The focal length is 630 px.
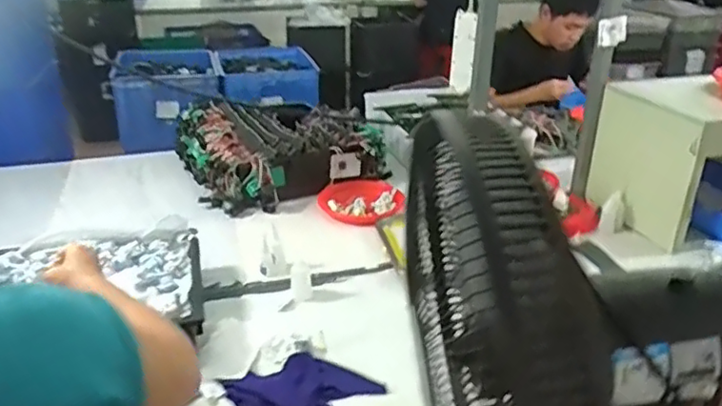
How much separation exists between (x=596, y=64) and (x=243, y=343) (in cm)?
97.1

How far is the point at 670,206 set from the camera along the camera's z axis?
1487 mm

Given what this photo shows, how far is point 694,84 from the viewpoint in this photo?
4.708ft

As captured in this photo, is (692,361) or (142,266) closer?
(692,361)

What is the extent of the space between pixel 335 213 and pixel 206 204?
0.344 metres

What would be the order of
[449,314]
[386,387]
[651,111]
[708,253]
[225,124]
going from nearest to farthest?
[449,314]
[386,387]
[708,253]
[651,111]
[225,124]

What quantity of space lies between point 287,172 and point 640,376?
3.668 ft

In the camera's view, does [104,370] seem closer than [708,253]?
Yes

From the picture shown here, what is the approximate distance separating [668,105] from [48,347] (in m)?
1.399

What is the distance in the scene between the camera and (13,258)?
3.845 feet

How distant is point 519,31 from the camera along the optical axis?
7.890 feet

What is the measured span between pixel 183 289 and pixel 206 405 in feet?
0.850

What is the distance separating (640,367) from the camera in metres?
0.506

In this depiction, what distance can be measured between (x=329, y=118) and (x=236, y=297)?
0.610m

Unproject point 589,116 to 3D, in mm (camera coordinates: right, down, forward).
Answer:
(541, -205, 1487)

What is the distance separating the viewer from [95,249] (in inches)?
45.32

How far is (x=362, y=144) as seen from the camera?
153.7cm

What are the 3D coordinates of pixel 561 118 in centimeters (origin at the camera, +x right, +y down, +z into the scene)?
(62.3, -26.2, 194.7)

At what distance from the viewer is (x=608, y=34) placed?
138.8 cm

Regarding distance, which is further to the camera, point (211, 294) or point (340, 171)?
point (340, 171)

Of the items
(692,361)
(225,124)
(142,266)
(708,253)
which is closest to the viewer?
(692,361)

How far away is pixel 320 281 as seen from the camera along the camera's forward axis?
119.2cm

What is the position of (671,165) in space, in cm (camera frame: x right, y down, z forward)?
(74.0, -9.0, 149.5)
